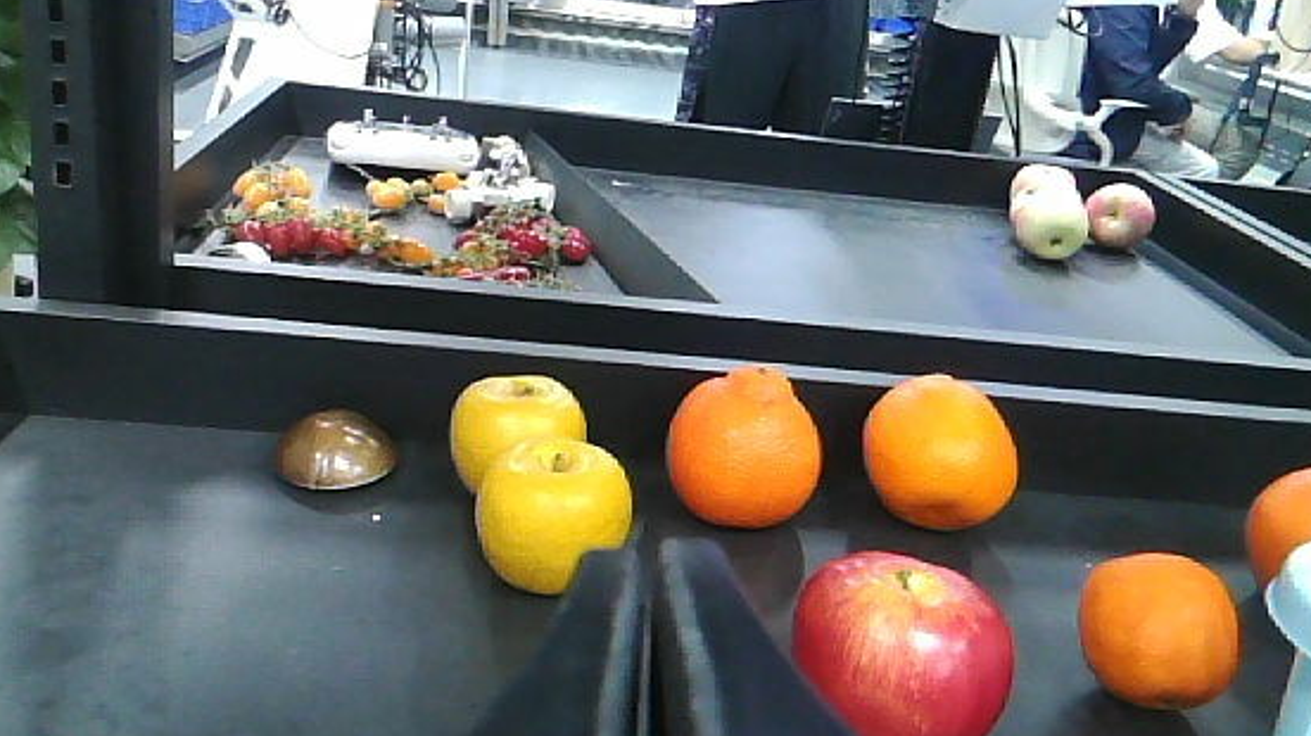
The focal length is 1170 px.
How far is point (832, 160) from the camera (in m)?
1.571
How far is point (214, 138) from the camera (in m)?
1.172
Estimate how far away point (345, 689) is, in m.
0.522
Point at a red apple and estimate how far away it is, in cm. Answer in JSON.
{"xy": [1122, 214], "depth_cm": 143.7}
